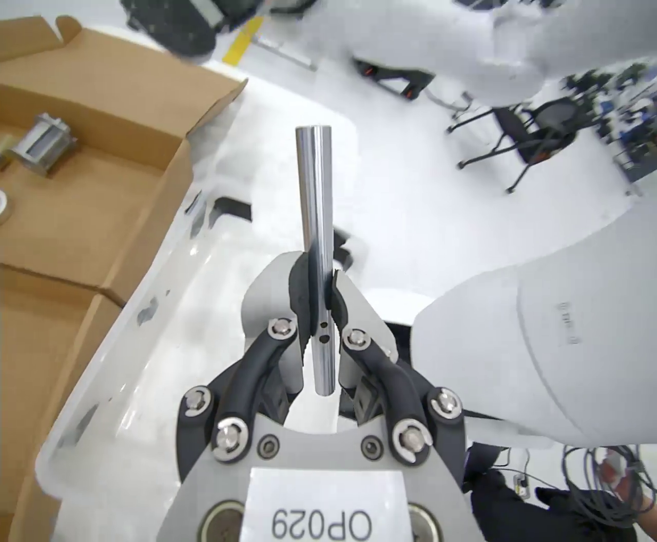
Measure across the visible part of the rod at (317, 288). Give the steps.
Actual span: about 14.3 cm
Edges: (313, 125), (321, 395)
Span in the image = sqrt((321 - 313)^2 + (395 - 125)^2) = 270 px
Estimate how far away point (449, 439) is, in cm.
6.2
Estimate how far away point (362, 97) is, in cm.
189.6
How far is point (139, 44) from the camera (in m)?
0.416
